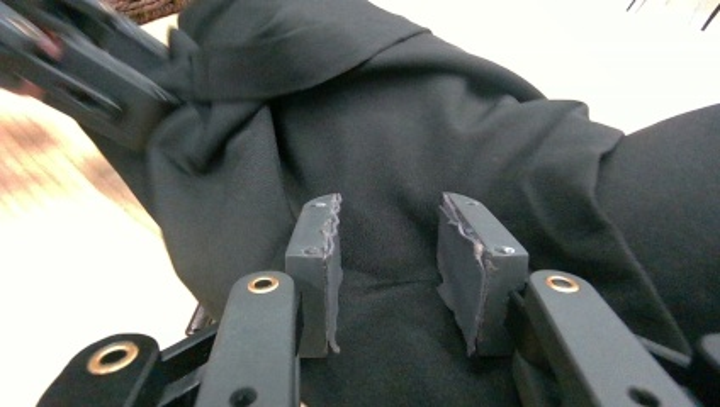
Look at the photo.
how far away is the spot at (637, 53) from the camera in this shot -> 10 in
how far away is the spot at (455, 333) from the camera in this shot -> 4 in
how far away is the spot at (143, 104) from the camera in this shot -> 4 in
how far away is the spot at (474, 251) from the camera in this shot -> 3 in
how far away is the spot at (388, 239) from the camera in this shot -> 5 in
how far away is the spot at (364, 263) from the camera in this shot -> 5 in
